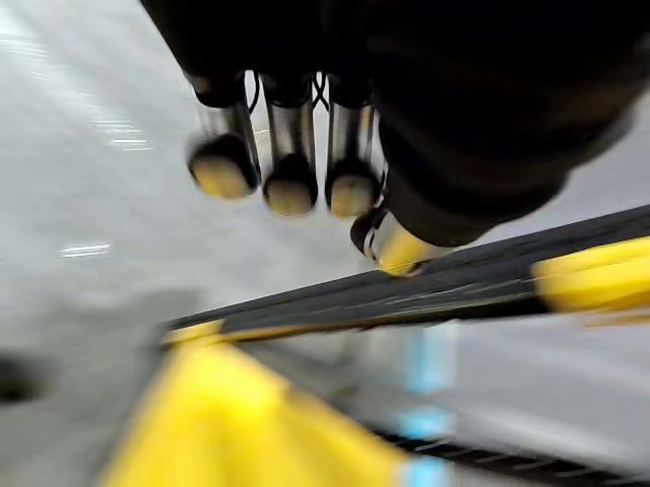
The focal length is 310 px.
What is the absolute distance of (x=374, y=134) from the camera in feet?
0.406

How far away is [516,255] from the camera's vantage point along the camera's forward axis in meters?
0.186

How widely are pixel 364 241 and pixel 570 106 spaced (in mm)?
91

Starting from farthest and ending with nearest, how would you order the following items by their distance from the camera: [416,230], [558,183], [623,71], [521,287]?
[521,287], [416,230], [558,183], [623,71]

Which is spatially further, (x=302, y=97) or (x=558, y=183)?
(x=302, y=97)

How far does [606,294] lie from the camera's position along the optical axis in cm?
14.0

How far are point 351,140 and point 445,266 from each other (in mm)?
130

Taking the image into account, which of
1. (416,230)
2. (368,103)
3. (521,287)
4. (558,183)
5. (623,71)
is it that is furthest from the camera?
(521,287)

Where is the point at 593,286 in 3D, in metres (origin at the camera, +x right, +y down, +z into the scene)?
(0.120, 0.016, 0.143)

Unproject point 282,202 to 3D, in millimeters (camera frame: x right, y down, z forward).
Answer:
(-24, -24, 142)

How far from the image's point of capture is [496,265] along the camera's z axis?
7.42 inches

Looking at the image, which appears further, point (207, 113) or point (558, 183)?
point (207, 113)

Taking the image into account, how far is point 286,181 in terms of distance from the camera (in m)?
0.137

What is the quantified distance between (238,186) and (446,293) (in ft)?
0.473

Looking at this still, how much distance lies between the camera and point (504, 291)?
0.172 metres

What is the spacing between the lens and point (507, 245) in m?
0.197

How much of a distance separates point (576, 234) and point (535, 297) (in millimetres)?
48

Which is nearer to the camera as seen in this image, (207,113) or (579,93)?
(579,93)

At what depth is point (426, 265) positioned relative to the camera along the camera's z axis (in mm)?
228

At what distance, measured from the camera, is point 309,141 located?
13.6 cm

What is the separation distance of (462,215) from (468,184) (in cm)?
1.2

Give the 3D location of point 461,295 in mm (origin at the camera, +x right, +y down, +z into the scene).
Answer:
(78, 26, 188)
